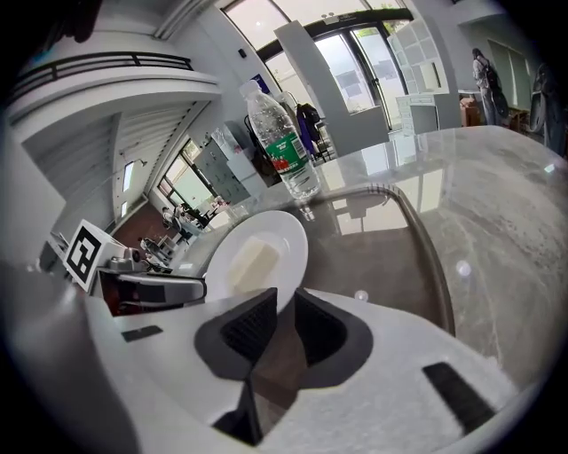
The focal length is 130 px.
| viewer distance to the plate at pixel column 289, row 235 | 155 millimetres |
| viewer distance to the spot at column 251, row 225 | 197 millimetres |
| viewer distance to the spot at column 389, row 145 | 264 millimetres |
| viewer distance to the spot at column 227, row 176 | 2824 millimetres |
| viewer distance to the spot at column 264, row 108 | 169 millimetres |
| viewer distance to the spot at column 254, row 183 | 2759 millimetres |
